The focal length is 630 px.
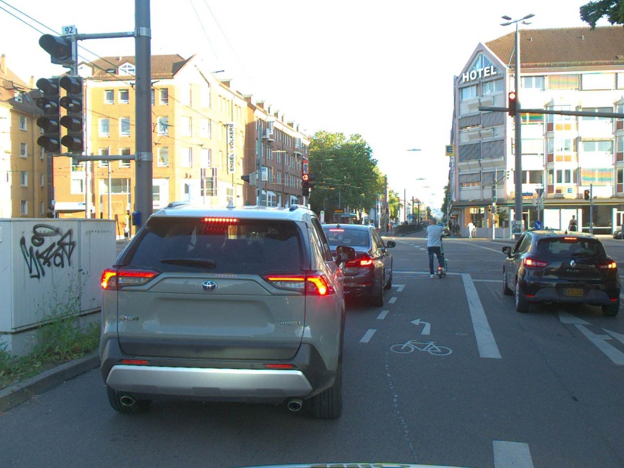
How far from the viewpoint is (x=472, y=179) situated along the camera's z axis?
67588 millimetres

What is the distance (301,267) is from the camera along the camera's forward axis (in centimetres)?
421

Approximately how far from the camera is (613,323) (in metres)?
10.1

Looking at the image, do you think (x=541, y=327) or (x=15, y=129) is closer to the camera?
(x=541, y=327)

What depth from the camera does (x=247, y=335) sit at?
4.24m

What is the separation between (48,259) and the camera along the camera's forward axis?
6750mm

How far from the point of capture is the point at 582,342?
8.44 meters

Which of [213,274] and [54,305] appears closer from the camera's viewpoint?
[213,274]

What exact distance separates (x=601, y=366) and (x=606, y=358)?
1.48 feet

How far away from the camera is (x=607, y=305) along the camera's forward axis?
11242 mm

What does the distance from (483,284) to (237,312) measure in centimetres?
1264

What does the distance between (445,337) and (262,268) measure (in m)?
5.03

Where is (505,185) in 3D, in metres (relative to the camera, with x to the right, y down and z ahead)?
(19.76, -4.69, 63.73)

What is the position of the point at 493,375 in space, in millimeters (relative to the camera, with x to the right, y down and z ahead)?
(1882, 1399, 6476)

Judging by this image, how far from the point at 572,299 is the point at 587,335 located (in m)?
1.81

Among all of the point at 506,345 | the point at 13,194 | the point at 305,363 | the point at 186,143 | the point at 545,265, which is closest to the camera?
the point at 305,363

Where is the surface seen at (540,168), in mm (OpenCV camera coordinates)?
(23258, -6349, 63539)

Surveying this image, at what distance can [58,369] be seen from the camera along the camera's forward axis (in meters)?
6.28

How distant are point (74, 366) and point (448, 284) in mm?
11341

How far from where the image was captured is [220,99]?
74.5m

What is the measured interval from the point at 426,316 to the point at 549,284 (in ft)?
7.07

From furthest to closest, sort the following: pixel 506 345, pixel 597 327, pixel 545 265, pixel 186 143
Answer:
pixel 186 143
pixel 545 265
pixel 597 327
pixel 506 345

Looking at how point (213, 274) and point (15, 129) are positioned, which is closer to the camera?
point (213, 274)
